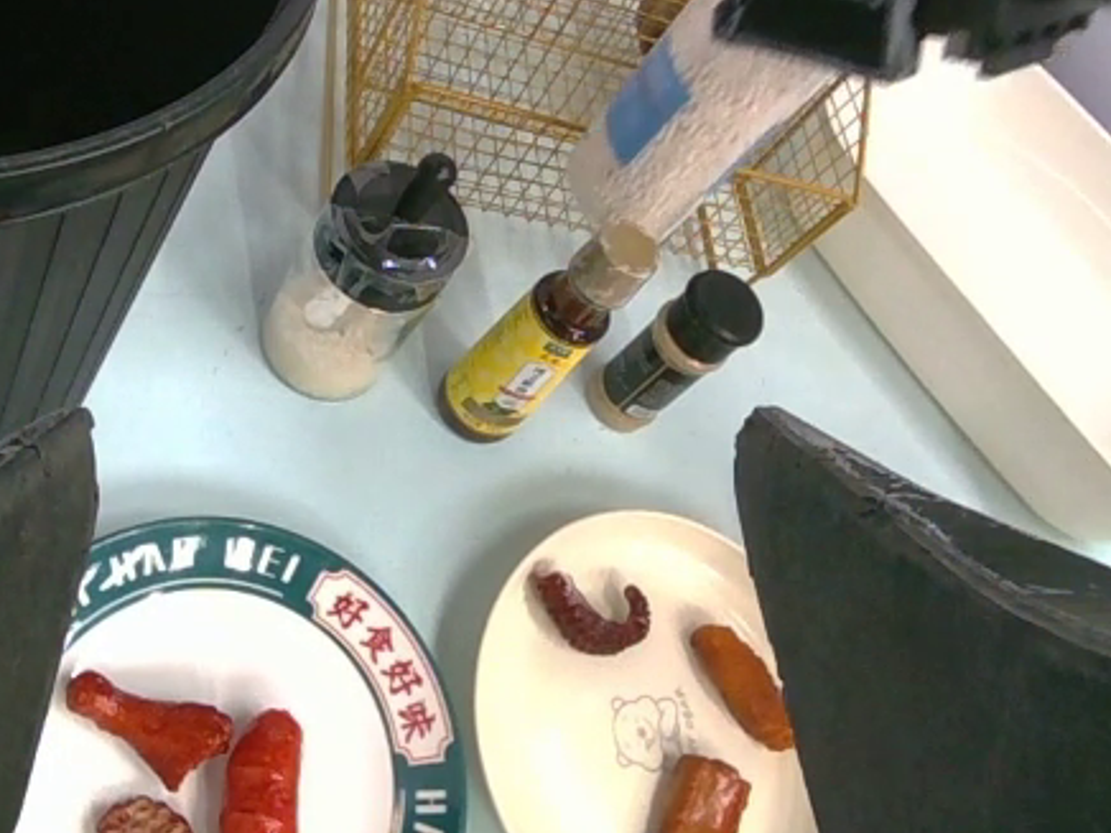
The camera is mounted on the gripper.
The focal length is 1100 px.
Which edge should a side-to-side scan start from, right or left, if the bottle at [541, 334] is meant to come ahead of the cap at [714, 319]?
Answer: left
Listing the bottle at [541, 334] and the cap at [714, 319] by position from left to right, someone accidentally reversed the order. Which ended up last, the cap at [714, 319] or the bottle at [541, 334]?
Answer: the bottle
